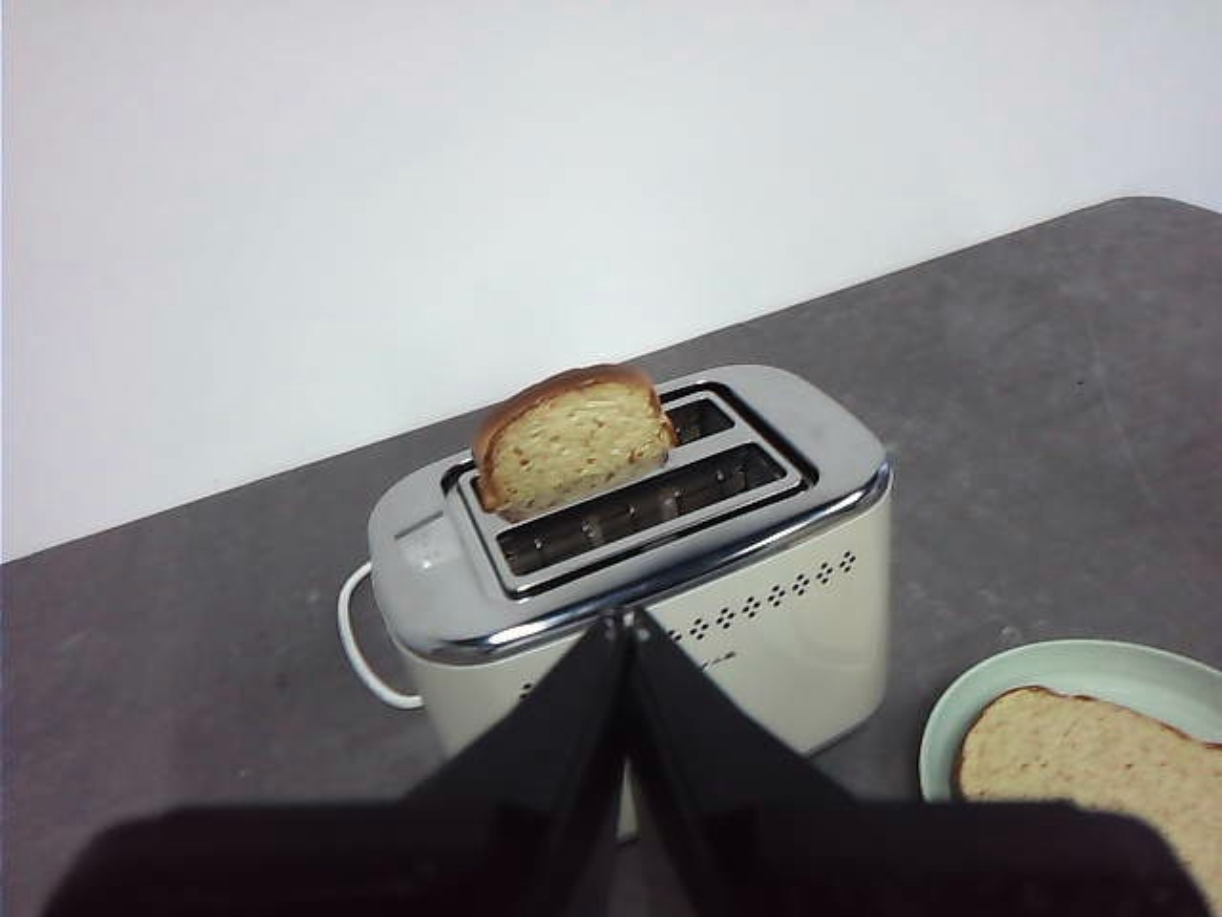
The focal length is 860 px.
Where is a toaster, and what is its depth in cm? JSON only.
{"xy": [764, 595], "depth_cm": 39.4}
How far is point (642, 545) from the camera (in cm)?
39.2
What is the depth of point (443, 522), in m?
0.429
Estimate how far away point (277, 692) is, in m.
0.604
